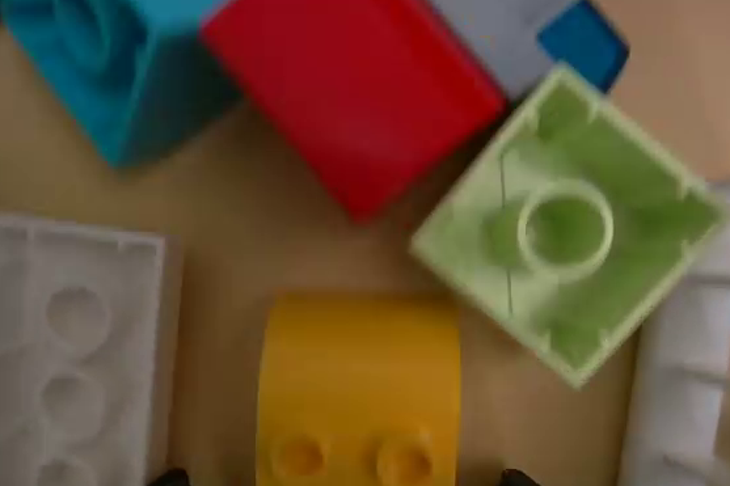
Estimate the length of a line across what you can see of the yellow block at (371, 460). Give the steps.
Real size: about 3.0 cm
Edge pixels: (257, 458), (455, 462)
Size in pixels = sqrt((455 - 257)^2 + (462 - 458)^2) = 198 px
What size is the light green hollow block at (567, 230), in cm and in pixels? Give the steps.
Real size: about 3.2 cm
Edge pixels: (494, 318), (648, 134)
Size in pixels = sqrt((648 - 494)^2 + (318 - 134)^2) = 240 px
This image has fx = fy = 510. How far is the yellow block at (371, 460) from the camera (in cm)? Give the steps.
Depth = focal length * real size / size in pixels = 510 * 3.0 / 198 = 7.7 cm
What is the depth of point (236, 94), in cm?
9.2
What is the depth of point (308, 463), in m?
0.08
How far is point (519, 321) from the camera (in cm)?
8.2
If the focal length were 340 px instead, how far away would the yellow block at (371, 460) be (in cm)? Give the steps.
Depth = focal length * real size / size in pixels = 340 * 3.0 / 198 = 5.2 cm
